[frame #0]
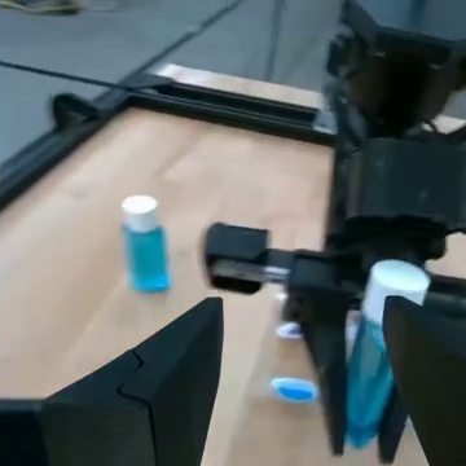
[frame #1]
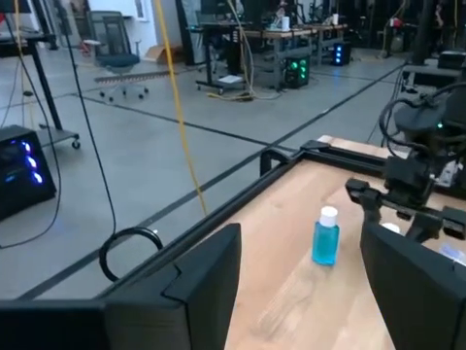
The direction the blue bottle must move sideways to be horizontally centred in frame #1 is left.
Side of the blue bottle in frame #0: left.
